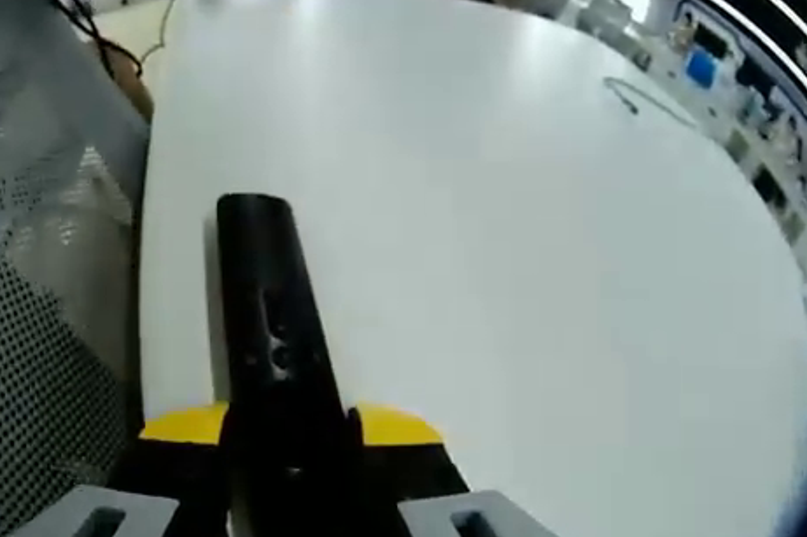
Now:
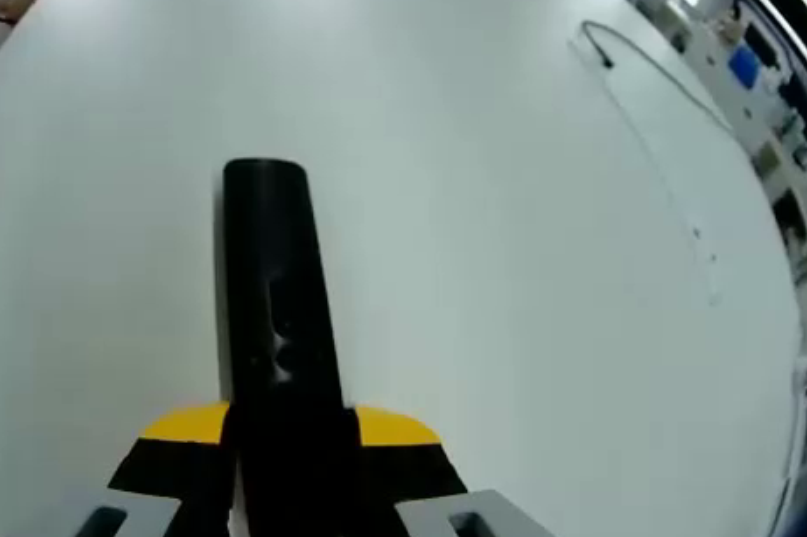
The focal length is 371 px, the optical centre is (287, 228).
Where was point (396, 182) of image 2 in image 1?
[600, 208]
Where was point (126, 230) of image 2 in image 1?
[496, 256]
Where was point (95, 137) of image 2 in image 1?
[404, 183]
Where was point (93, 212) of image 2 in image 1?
[459, 246]
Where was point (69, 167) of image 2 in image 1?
[399, 209]
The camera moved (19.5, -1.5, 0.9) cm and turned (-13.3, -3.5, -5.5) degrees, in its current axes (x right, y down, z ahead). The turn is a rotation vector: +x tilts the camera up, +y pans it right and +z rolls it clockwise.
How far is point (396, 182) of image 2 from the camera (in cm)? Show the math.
Same point in image 1: (600, 208)
Lens distortion: too large to triangulate
Depth by eye: about 17.4 cm
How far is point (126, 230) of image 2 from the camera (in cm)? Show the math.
Same point in image 1: (496, 256)
Lens distortion: too large to triangulate
Depth by eye: about 15.9 cm
